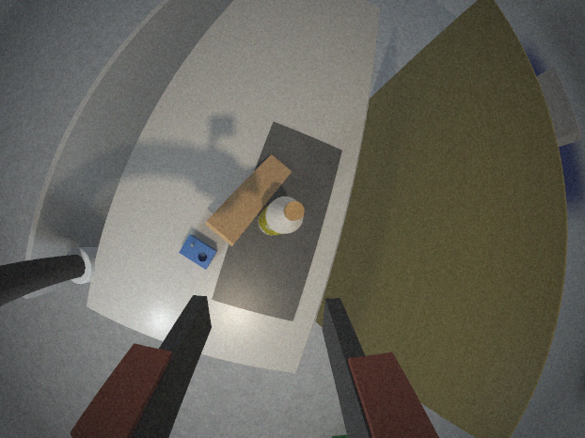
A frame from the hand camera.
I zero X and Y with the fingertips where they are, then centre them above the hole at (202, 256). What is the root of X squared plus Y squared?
Approx. 76 mm.
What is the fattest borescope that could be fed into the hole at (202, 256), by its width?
Approx. 20 mm.
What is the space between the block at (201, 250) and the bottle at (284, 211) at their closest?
Approx. 110 mm.
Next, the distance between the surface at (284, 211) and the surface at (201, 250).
Approx. 212 mm.
